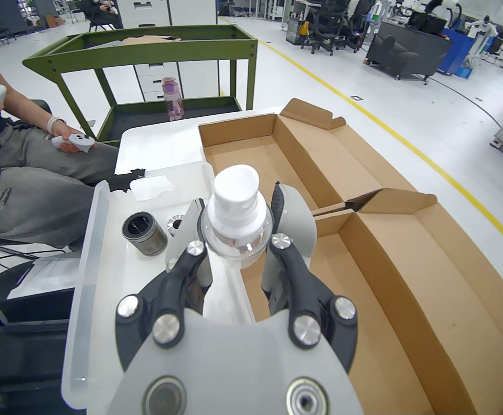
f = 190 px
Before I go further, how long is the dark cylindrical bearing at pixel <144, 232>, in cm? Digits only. 8.1
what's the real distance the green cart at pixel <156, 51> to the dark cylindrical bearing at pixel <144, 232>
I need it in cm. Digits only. 57.5
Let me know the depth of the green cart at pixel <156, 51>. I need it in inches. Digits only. 21.4
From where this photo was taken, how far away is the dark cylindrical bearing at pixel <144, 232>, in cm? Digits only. 28.4
